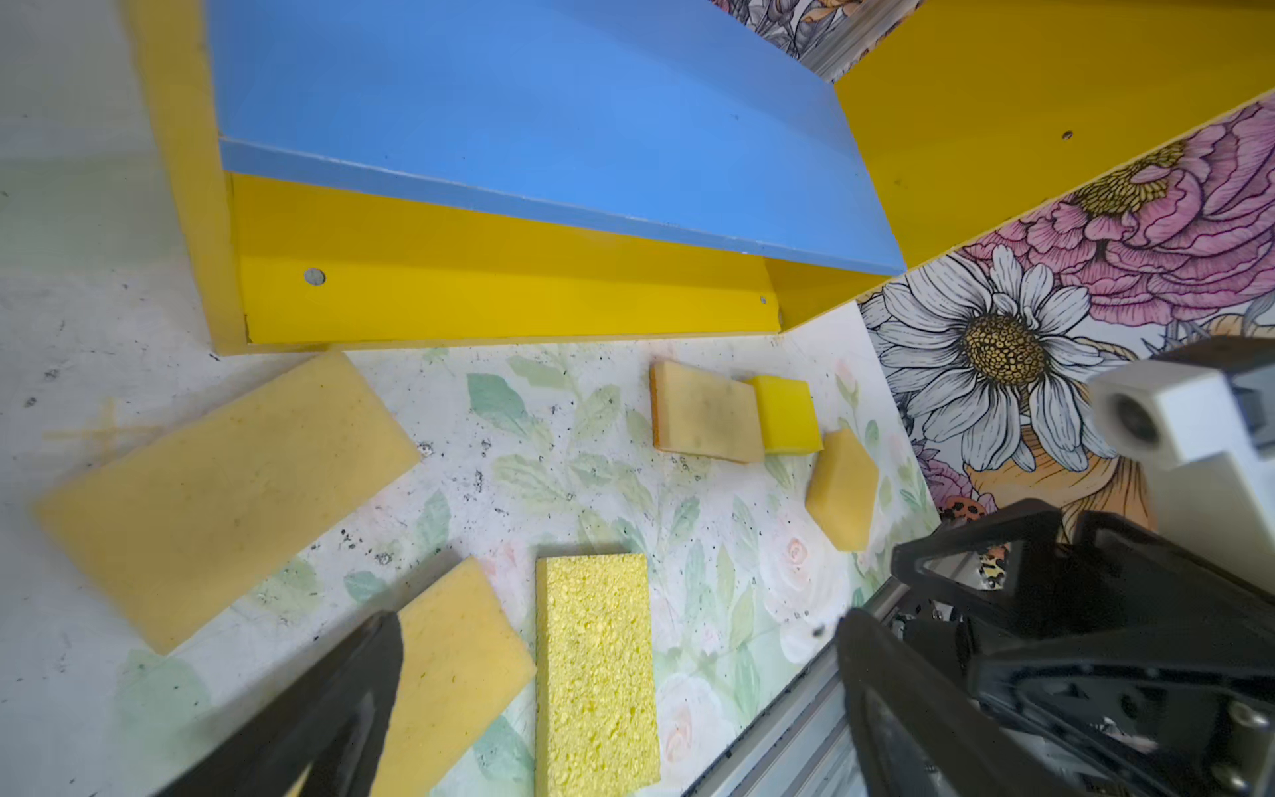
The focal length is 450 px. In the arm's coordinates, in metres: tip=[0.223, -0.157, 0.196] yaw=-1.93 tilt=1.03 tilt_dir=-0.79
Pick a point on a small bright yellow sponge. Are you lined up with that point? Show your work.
Small bright yellow sponge: pixel (785, 405)
Spot straight below the gripper: (424, 622)
Offset right in the picture ≈ 0.315 m
Offset up in the picture ≈ 0.174 m
Picture right, in the arm's axes = (cos(yaw), sin(yaw)) = (cos(-1.93), sin(-1.93)) = (-0.352, -0.936)
Picture up, in the arm's axes = (-sin(yaw), cos(yaw)) = (0.936, -0.352)
Move = offset right × picture right + offset up × picture up = 0.315 × (-0.352, -0.936) + 0.174 × (0.936, -0.352) = (0.052, -0.356) m
New position = tip + move = (0.223, -0.157) + (0.052, -0.356) = (0.275, -0.513) m
Length of the move = √(0.052² + (-0.356)²) = 0.360 m
Lined up (within 0.02 m)? 0.360 ≥ 0.02, so no
